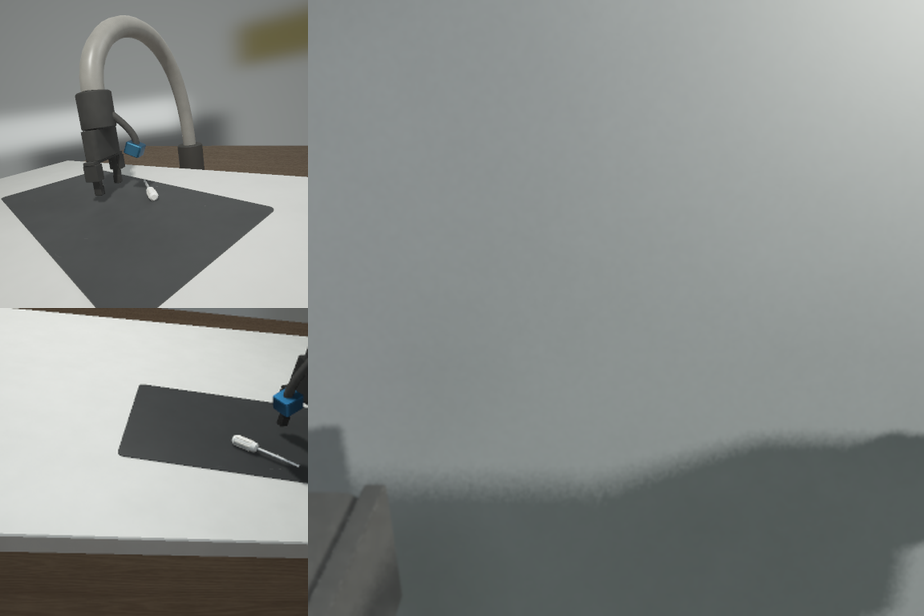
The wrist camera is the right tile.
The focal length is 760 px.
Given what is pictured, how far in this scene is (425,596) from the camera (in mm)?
103

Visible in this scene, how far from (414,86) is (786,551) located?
73 mm

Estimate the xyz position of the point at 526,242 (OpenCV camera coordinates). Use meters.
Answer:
(-0.010, -0.007, 0.082)

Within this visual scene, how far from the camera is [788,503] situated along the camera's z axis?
0.320 ft

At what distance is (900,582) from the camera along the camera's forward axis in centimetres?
10.3

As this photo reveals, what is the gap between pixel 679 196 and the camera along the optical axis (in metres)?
0.08

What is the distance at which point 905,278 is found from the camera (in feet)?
0.28

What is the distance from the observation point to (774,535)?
10.0cm

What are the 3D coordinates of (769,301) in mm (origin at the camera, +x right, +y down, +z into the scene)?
(17, -1, 86)

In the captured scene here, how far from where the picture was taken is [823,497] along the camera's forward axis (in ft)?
0.32

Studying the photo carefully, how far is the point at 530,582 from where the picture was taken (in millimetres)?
102

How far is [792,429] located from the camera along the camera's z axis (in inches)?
3.65

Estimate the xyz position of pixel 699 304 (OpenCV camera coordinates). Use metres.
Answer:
(0.009, 0.000, 0.086)

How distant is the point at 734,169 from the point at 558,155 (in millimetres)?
18
